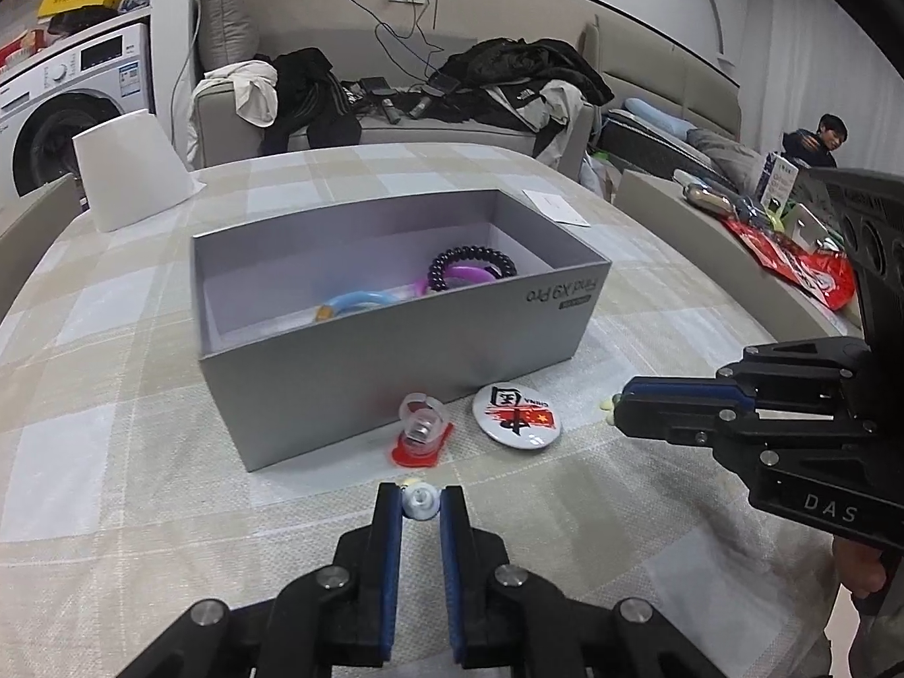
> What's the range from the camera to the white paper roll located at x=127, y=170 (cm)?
about 28.0 centimetres
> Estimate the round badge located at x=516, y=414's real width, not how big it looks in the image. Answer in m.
about 0.041 metres
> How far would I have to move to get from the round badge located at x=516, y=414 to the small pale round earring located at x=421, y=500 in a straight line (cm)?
about 7.8 centimetres
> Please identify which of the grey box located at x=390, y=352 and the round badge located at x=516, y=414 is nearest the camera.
the grey box
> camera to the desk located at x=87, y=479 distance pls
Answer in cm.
about 14.0 centimetres
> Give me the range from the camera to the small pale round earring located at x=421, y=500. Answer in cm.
about 11.6 centimetres
